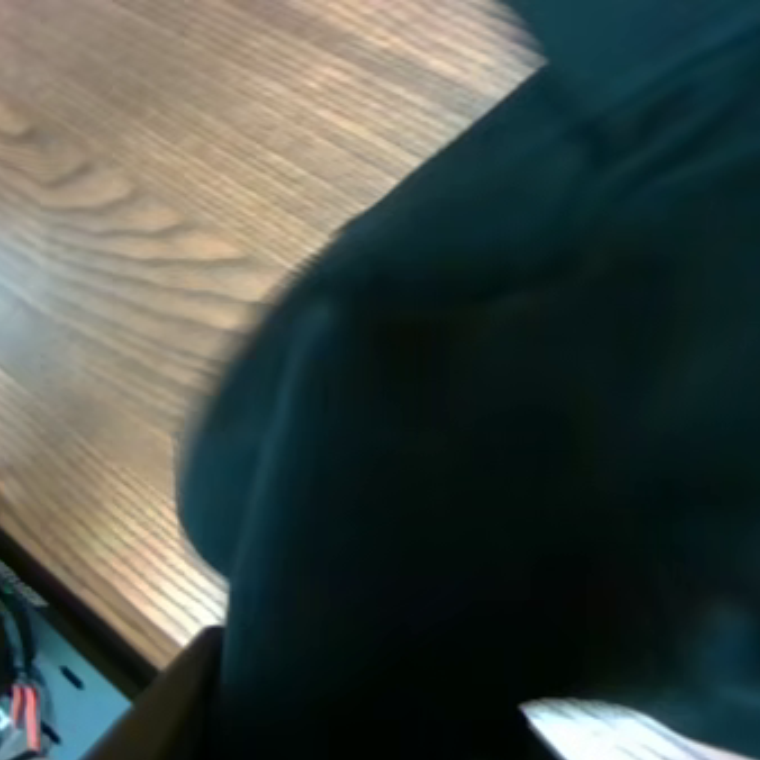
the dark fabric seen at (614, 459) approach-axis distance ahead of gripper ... 135 millimetres
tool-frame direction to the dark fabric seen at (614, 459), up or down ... down
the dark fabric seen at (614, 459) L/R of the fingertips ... right
